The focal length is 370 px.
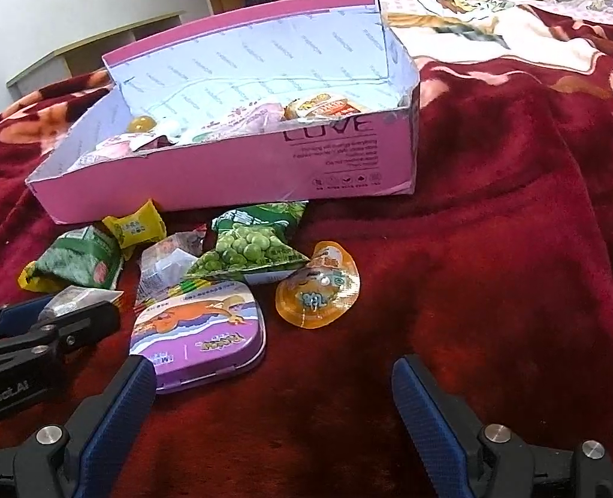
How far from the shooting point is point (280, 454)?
0.358 feet

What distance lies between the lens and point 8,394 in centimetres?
9.0

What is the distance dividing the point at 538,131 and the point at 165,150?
8.50 inches

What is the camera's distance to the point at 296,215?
0.642ft

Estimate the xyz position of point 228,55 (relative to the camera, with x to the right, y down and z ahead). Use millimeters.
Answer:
(-68, -178, 301)

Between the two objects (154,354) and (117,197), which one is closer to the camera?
(154,354)

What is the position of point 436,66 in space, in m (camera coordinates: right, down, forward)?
(0.123, -0.169, 0.298)

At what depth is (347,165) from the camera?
18.6 cm

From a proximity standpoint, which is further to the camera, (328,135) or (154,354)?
(328,135)

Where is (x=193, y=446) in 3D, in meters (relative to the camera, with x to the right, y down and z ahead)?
(-0.040, 0.072, 0.115)

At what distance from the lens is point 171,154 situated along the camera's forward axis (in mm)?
188

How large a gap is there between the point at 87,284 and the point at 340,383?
157mm

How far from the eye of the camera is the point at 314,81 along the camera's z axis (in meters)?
0.316

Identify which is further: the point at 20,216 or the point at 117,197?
the point at 20,216

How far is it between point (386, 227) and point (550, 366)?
0.365ft

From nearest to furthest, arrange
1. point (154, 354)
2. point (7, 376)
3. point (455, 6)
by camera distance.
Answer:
point (7, 376), point (154, 354), point (455, 6)

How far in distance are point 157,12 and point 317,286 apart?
9.601ft

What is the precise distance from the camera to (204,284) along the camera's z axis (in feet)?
0.571

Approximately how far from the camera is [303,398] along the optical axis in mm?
124

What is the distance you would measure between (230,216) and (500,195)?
5.53 inches

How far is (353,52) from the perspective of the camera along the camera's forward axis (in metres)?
0.286

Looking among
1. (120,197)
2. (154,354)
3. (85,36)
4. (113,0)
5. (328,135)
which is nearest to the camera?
(154,354)

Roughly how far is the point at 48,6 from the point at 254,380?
2.201 m
